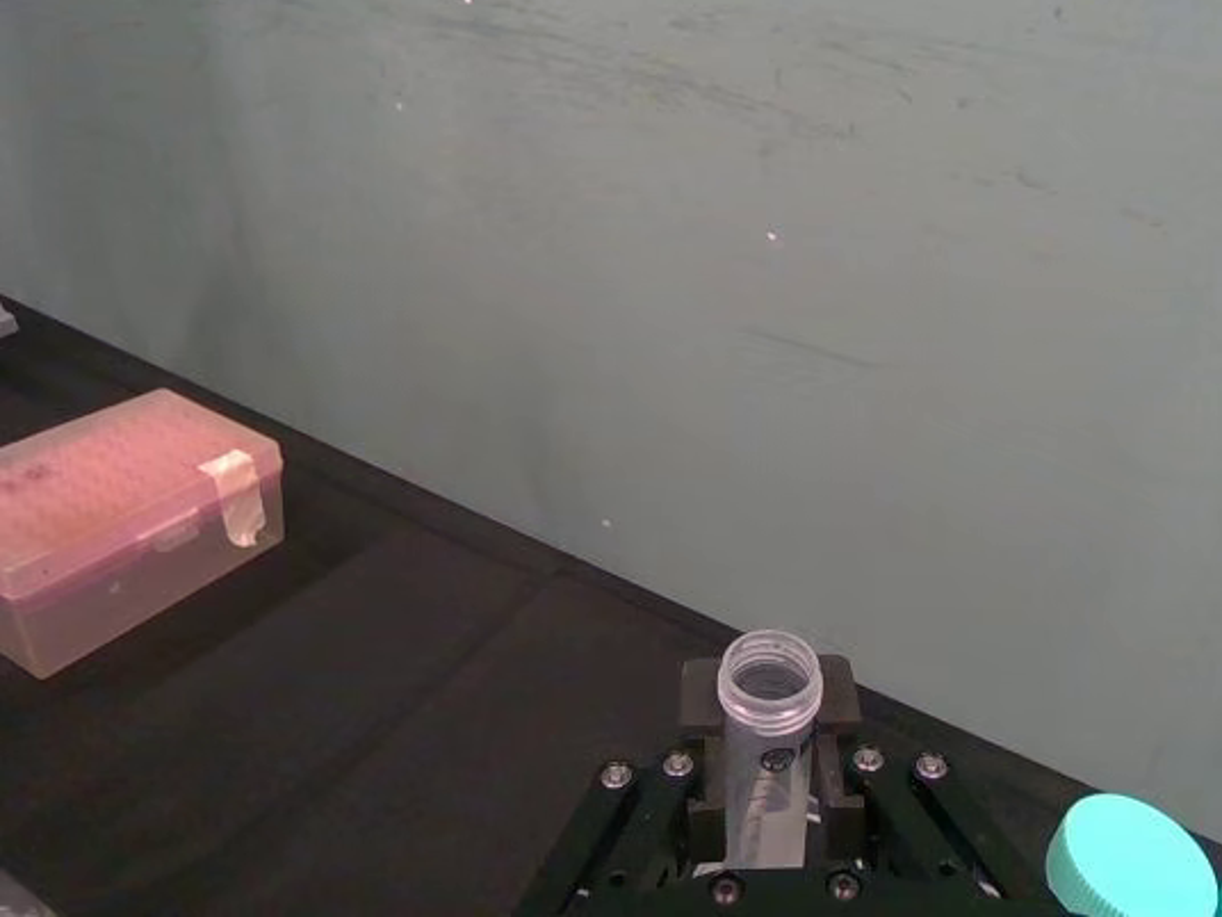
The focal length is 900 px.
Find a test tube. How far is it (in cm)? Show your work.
Location: (767, 667)
Endpoints: (726, 749), (810, 749)
Apparent size = 810 - 726 = 84 px
True size ≈ 1.4 cm
Depth = focal length · true size / apparent size = 900 · 1.4 / 84 = 15.0 cm
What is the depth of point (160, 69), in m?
0.940
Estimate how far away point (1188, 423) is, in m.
0.639
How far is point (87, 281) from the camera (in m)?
1.161
